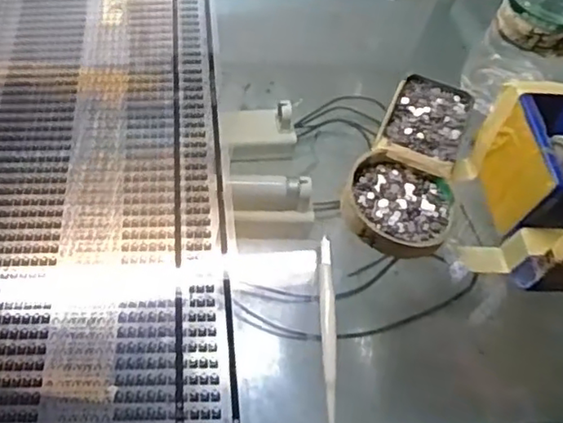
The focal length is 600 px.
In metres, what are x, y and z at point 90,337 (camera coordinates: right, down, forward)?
(-0.127, 0.083, 0.396)

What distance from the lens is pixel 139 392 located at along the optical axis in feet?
1.26

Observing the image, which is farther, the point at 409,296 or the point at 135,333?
the point at 409,296

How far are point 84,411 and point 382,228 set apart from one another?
0.803 feet

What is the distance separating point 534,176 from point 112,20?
1.236 feet

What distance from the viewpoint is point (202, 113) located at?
1.630 ft

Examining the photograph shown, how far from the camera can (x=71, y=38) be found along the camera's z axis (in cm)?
52.3

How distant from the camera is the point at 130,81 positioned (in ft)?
1.66

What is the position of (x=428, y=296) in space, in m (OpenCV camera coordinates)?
(0.157, 0.088, 0.730)

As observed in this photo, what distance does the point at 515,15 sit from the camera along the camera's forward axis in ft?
1.55

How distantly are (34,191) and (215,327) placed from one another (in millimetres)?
173

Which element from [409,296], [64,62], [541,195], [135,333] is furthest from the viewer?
[409,296]

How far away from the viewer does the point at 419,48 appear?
1.04 m

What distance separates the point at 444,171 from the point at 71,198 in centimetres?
29.0

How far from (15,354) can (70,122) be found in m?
0.19

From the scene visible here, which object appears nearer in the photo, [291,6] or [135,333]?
[135,333]

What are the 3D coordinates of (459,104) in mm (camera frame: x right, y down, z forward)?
(151, -96, 547)

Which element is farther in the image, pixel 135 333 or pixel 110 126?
pixel 110 126

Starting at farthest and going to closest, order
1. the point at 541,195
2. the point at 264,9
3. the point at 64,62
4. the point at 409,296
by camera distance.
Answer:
the point at 264,9 > the point at 409,296 > the point at 64,62 > the point at 541,195

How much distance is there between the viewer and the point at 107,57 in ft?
1.70

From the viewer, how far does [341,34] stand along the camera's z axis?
2.931 ft

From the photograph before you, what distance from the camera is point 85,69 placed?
507 mm

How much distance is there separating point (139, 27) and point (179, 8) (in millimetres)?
46
